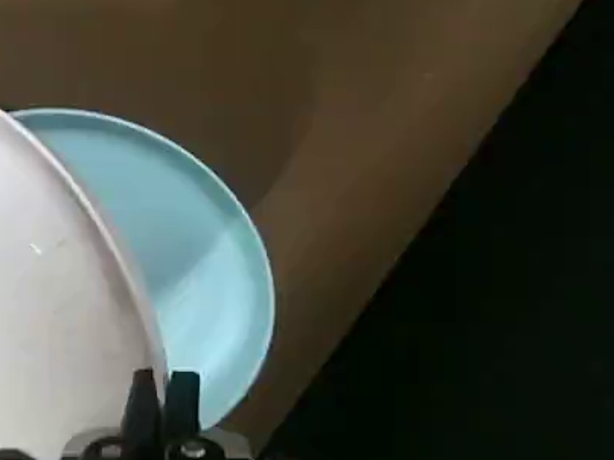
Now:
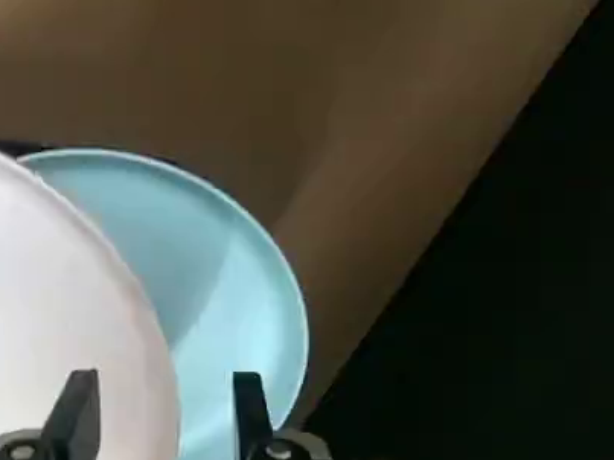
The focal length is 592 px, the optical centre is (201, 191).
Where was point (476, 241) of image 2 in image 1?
[456, 243]
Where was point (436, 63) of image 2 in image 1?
[421, 60]
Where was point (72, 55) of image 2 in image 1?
[63, 18]
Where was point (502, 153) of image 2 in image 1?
[484, 157]
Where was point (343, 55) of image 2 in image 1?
[329, 43]
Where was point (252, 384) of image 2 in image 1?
on the gripper
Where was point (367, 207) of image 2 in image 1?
[350, 201]
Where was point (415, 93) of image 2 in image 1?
[399, 89]
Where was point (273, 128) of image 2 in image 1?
[258, 110]
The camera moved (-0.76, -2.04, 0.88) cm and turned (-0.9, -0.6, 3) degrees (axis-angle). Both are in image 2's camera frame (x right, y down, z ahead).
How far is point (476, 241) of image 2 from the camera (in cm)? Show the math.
Same point in image 1: (456, 243)
Lens distortion: small
With the camera's turn undone = (456, 243) rotated by (0.9, 0.6, -3) degrees = (465, 220)
Parallax in y = 220 - 241 = -21 px
Pixels from centre = 220 - 191 = 29 px
Depth = (focal length · move down - pixels from centre · move ahead) / parallax = (592 · (-2.04) - 29 · 0.88) / (-21) = (-1207.68 - 25.52) / (-21) = -1233.2 / (-21) = 58.7 cm
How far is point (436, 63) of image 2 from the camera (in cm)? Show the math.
Same point in image 1: (421, 60)
Lens distortion: small
With the camera's turn undone = (421, 60) rotated by (0.9, 0.6, -3) degrees = (421, 38)
Parallax in y = 38 - 63 = -25 px
Pixels from centre = 38 - 191 = -153 px
Depth = (focal length · move down - pixels from centre · move ahead) / parallax = (592 · (-2.04) - (-153) · 0.88) / (-25) = (-1207.68 - (-134.64)) / (-25) = -1073.04 / (-25) = 42.9 cm
